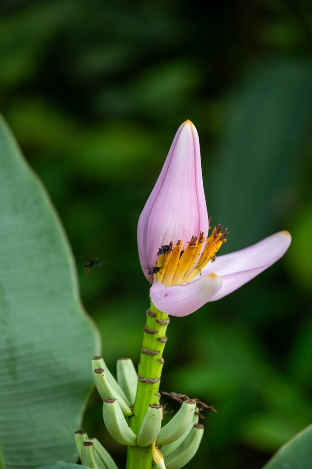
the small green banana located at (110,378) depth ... 63.9 cm
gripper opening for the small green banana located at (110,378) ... 1.8 cm
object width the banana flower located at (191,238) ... 10.8 cm
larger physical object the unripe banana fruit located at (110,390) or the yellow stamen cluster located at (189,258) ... the yellow stamen cluster
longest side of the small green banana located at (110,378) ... 4.5 cm
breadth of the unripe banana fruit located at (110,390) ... 1.5 cm
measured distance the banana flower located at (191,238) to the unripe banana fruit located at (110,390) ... 12.6 cm
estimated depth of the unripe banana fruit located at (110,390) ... 61.9 cm
